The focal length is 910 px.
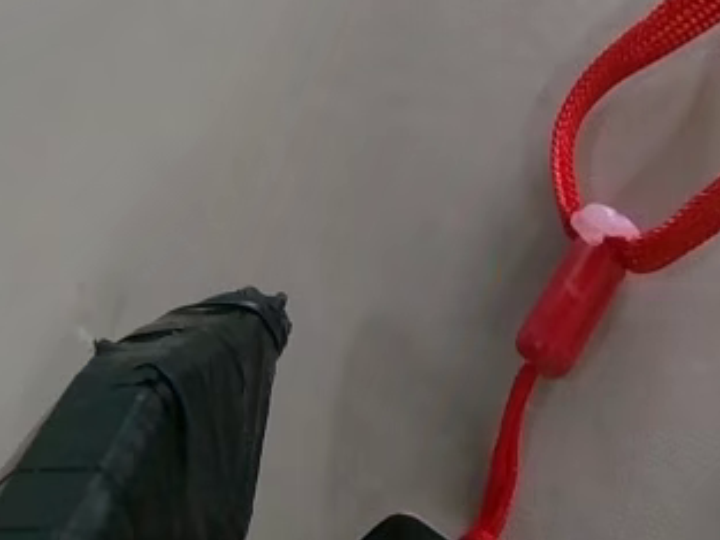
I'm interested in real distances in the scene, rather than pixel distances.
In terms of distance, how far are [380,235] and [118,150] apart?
0.152 feet

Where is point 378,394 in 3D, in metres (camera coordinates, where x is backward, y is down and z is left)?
(-0.124, 0.017, -0.003)

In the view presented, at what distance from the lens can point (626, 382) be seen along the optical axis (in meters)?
0.12

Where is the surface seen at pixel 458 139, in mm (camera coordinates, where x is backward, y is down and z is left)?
(-134, -19, -15)

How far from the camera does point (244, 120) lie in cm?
14.6

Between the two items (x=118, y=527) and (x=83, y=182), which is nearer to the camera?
(x=118, y=527)

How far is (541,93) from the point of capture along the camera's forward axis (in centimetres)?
13.4

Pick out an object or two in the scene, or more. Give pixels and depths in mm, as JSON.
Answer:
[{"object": "red keychain", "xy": [652, 189], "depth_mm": 124}]

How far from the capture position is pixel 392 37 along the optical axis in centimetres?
14.4

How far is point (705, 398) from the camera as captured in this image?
112 millimetres

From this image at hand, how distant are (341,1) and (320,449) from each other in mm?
72

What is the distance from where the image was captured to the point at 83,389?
0.08 m

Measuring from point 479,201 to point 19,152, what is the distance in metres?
0.08

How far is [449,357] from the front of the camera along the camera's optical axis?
0.12m

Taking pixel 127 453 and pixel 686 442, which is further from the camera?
pixel 686 442

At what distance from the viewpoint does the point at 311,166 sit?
140 mm

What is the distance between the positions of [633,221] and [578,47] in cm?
3.0
